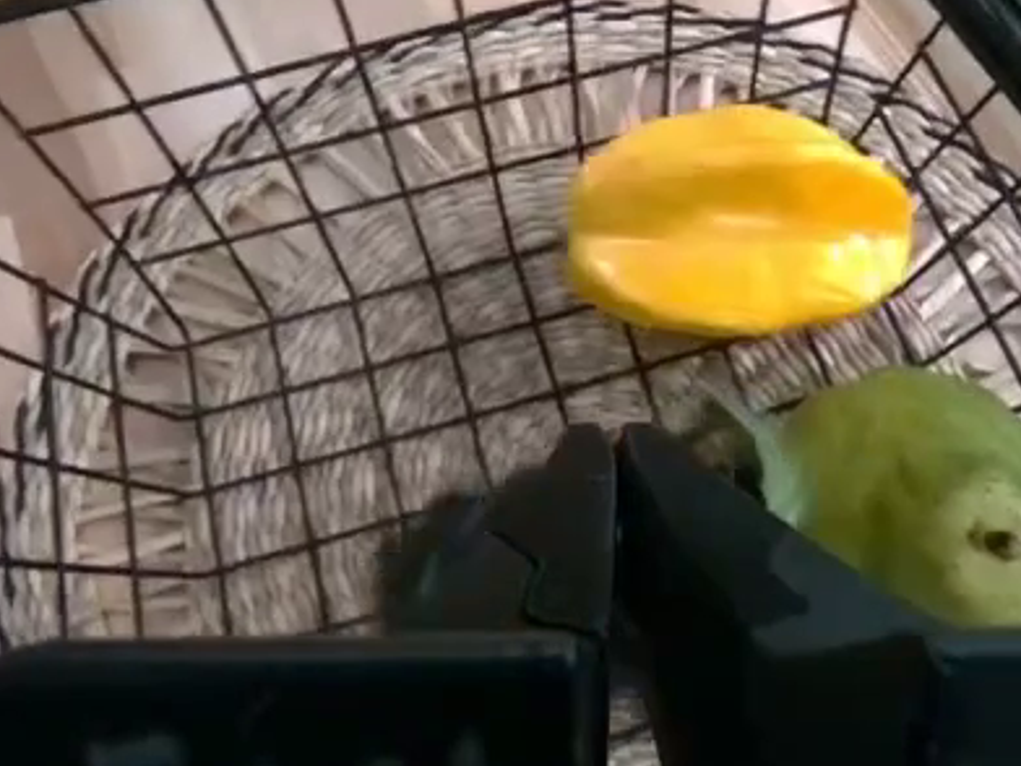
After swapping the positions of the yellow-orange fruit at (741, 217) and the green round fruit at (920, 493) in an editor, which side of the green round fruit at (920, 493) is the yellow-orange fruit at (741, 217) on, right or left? right
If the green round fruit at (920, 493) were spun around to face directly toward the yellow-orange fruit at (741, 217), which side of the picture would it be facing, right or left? left
